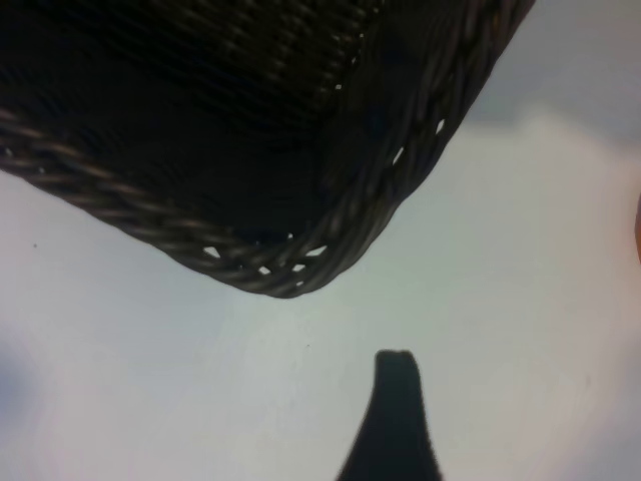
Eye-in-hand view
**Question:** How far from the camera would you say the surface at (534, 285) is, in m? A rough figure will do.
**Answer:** 0.28 metres

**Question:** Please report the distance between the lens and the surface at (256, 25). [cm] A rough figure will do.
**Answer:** 27 centimetres

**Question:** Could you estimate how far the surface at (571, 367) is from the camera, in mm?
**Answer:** 282 millimetres

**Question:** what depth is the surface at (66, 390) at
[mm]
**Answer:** 309 millimetres

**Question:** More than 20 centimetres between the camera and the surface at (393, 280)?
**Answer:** yes

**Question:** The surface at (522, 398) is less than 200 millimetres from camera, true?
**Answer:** no

